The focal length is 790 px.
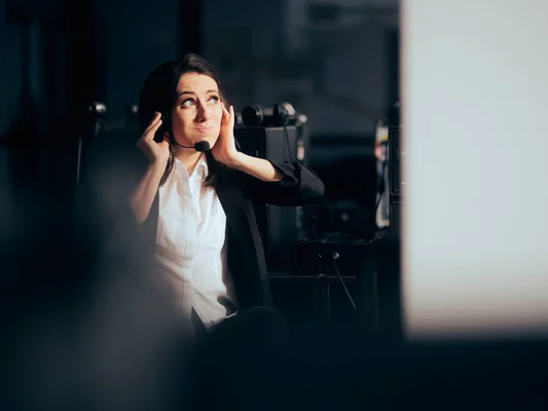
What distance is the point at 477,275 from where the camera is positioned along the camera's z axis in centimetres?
253

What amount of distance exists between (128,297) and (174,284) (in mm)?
157

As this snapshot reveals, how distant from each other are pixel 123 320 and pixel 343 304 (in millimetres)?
668

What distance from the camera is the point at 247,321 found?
204 centimetres

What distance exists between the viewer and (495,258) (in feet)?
8.28

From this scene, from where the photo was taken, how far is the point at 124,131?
2.69m

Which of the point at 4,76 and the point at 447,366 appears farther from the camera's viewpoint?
the point at 4,76

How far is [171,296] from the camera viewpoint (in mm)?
2045

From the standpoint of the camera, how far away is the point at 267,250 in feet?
7.65

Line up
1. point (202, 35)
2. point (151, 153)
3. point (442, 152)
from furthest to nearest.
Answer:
point (202, 35) → point (442, 152) → point (151, 153)

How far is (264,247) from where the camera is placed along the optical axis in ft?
7.66

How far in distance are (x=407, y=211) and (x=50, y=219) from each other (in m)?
1.83

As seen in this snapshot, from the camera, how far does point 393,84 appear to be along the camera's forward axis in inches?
225

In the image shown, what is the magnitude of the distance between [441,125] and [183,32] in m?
2.32

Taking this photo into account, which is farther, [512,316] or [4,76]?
[4,76]

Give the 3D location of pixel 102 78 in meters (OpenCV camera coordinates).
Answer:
(-0.91, -0.67, 4.19)

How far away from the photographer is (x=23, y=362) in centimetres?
270

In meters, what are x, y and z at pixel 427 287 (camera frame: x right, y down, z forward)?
(0.51, 0.27, 2.61)

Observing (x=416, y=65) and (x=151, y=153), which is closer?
(x=151, y=153)

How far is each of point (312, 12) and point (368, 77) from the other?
2.31 feet

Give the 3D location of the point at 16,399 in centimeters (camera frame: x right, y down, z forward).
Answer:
(-81, 61, 249)

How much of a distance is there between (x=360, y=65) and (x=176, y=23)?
5.88 feet

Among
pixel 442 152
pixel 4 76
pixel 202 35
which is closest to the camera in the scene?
pixel 442 152
